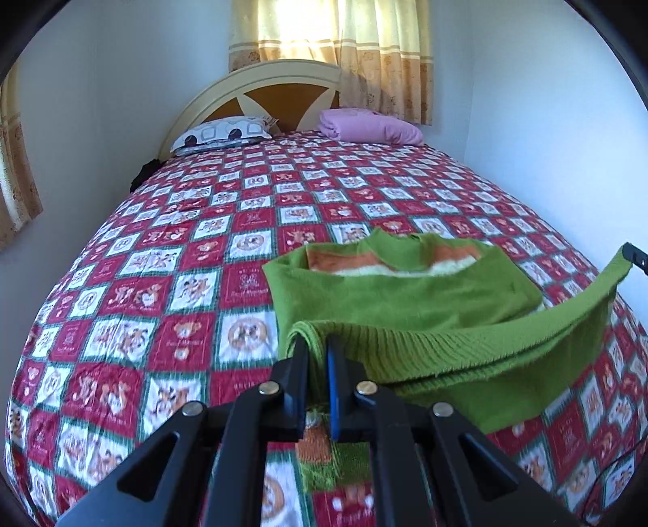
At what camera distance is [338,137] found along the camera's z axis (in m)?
1.12

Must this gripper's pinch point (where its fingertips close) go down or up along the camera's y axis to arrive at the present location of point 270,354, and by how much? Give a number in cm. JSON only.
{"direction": "down", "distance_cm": 5.4}

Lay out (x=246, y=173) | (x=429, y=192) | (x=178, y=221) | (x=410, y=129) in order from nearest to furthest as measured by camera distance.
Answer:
(x=178, y=221), (x=429, y=192), (x=246, y=173), (x=410, y=129)

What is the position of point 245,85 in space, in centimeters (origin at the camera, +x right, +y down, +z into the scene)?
(-45.7, -123.1, 120.0)

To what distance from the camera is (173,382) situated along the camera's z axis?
0.23m

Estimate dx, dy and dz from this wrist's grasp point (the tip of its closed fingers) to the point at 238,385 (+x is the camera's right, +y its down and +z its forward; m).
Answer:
(-0.083, 0.082, 0.108)

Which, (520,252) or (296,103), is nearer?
(520,252)

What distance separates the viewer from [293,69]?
3.867 ft

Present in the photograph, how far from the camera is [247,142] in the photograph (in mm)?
1141

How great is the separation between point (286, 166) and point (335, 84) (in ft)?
3.40

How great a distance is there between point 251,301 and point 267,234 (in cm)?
15.6

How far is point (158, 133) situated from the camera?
126.8 centimetres

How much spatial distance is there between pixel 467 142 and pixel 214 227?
2269 millimetres

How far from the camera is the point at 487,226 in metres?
0.51

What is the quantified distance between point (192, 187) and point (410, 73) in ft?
5.43

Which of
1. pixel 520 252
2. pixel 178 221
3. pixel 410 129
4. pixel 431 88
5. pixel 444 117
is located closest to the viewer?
pixel 520 252

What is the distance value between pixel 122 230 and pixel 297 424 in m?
0.70

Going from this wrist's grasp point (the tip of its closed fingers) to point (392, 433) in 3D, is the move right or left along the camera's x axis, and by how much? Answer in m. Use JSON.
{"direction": "right", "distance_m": 0.020}

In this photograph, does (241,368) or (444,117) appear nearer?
(241,368)

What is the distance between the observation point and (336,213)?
514 mm

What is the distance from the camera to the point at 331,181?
67.5 centimetres

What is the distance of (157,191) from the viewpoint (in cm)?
72.3

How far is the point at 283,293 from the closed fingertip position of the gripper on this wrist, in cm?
19.1

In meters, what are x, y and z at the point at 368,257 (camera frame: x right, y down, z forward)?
(0.081, -0.030, 0.385)

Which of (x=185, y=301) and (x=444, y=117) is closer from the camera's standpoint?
(x=185, y=301)

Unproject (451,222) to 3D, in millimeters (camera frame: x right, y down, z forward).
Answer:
(312, -124, 503)

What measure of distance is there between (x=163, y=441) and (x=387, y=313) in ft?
0.91
